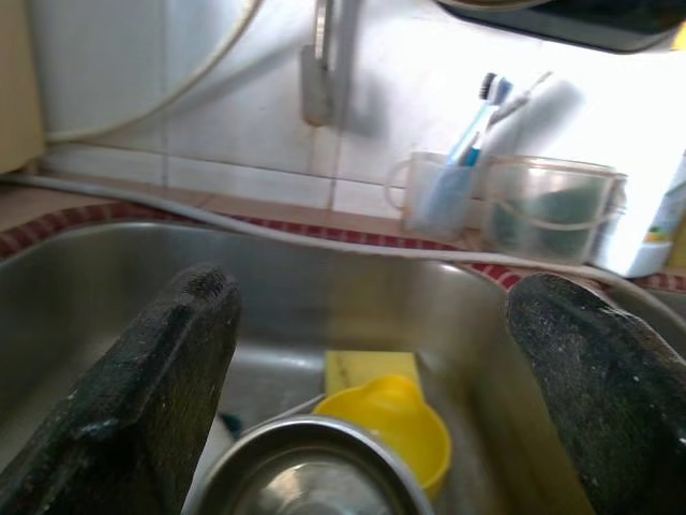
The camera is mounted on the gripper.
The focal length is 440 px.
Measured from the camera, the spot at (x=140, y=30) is 425 mm away.
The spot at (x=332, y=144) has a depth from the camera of 467 mm.
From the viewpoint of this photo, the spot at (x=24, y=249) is 322 mm away.
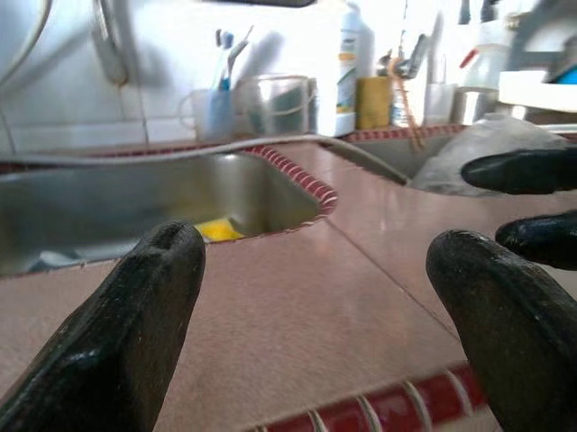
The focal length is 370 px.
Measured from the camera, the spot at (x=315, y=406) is 133 mm away.
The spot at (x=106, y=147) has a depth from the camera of 561 mm.
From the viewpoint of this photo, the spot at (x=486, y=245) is 86 mm away.
